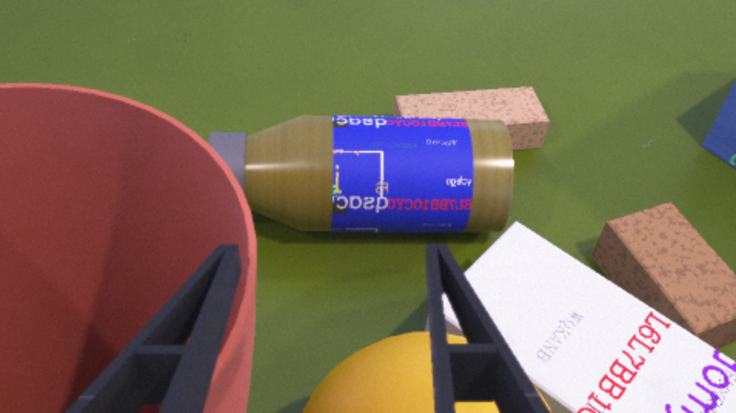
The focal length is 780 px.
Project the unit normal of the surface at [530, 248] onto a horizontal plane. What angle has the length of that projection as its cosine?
90 deg
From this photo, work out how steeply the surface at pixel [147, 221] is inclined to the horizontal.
85 deg
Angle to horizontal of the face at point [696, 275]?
0 deg
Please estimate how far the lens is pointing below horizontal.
48 deg
